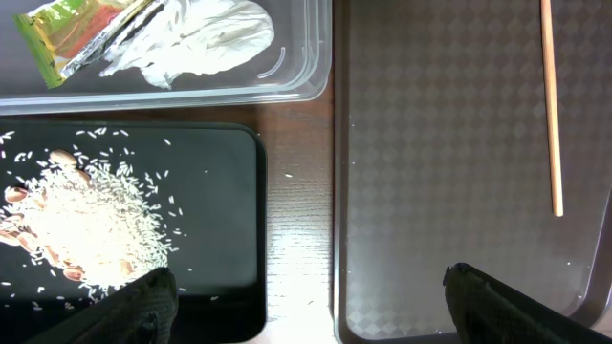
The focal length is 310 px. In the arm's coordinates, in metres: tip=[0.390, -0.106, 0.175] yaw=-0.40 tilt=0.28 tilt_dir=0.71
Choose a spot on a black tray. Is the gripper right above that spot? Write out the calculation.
Black tray: pixel (213, 159)
Where the gripper would land: (281, 168)
Gap right in the picture ≈ -0.057 m
Gap up in the picture ≈ 0.009 m
Picture right, in the arm's axes = (cos(yaw), sin(yaw)) = (cos(-0.40), sin(-0.40)) = (0.921, -0.389)
Picture up, in the arm's axes = (-sin(yaw), cos(yaw)) = (0.389, 0.921)
Move = gap right × picture right + gap up × picture up = -0.057 × (0.921, -0.389) + 0.009 × (0.389, 0.921) = (-0.049, 0.030) m
Target = tip + move = (0.390, -0.106) + (-0.049, 0.030) = (0.341, -0.076) m
Distance to move = √((-0.049)² + 0.030²) = 0.057 m
Lined up (within 0.02 m)? 0.057 ≥ 0.02, so no
